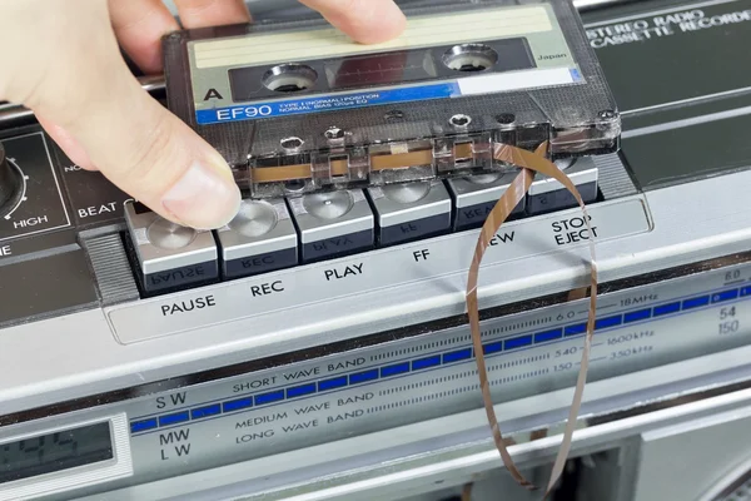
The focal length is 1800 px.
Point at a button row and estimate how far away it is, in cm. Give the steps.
Location: (328, 226)
Edge pixels: (133, 259), (595, 180)
Size in pixels = sqrt((595 - 133)^2 + (259 - 180)^2) = 469 px
Real size: about 11.4 cm
Depth = focal length * real size / size in pixels = 1800 * 11.4 / 469 = 43.8 cm
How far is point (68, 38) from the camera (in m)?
0.388
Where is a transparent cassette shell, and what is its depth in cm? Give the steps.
Location: (412, 157)
Edge pixels: (235, 175), (618, 130)
Size in pixels = sqrt((618 - 235)^2 + (175 - 130)^2) = 386 px
Real size: about 9.5 cm
Depth = focal length * real size / size in pixels = 1800 * 9.5 / 386 = 44.3 cm
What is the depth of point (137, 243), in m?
0.431
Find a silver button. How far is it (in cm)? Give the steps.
Location: (169, 252)
Edge pixels: (125, 221), (212, 282)
Size in pixels = sqrt((212 - 125)^2 + (282 - 221)^2) = 106 px
Real size: about 2.5 cm
Depth = focal length * real size / size in pixels = 1800 * 2.5 / 106 = 42.5 cm
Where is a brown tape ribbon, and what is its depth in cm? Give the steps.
Location: (472, 302)
Edge pixels: (522, 149), (532, 487)
Size in pixels = sqrt((532 - 522)^2 + (487 - 149)^2) = 338 px
Real size: about 8.3 cm
Depth = focal length * real size / size in pixels = 1800 * 8.3 / 338 = 44.2 cm
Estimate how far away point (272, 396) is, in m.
0.443
